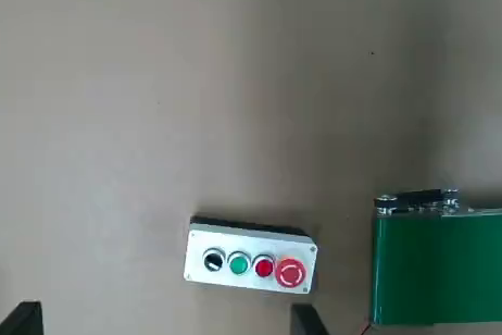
the control box near <229, 253> distance (gripper tips) (centimeters) = 40.7
